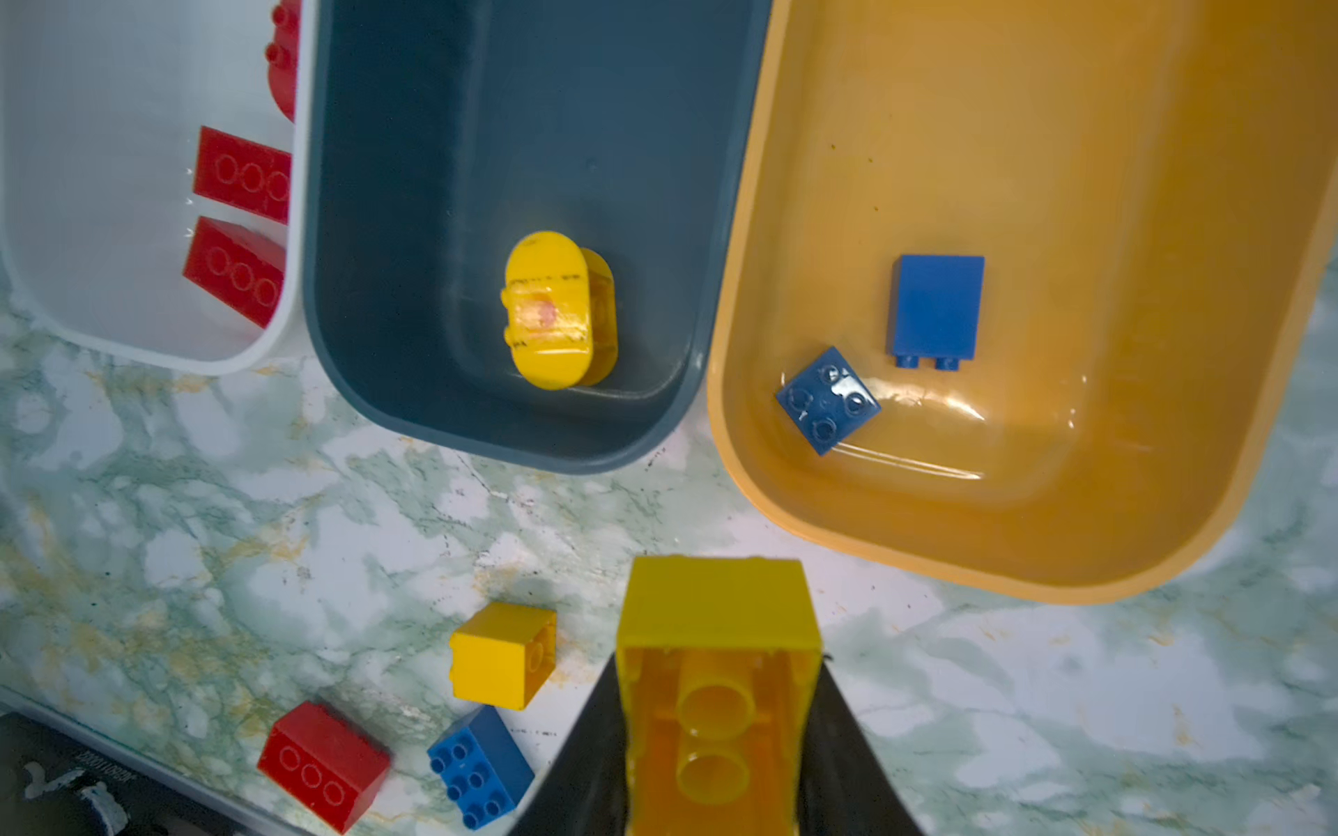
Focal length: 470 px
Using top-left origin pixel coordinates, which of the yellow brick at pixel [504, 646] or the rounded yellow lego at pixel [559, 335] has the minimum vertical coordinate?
The rounded yellow lego.
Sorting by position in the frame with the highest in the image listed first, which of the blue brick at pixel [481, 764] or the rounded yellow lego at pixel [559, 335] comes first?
The rounded yellow lego.
